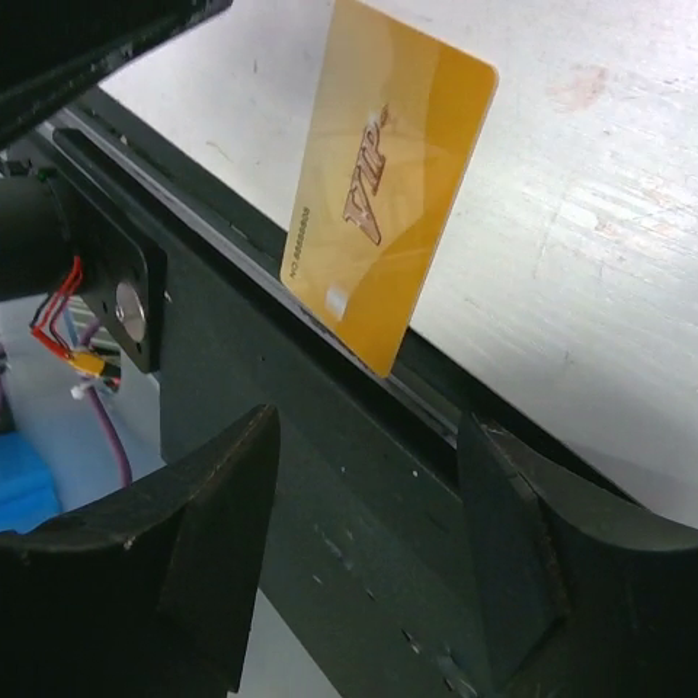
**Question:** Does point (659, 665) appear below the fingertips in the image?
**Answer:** yes

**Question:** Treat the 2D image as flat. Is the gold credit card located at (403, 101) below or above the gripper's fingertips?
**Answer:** above

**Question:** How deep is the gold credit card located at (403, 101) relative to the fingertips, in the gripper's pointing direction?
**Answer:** roughly 1.9 inches

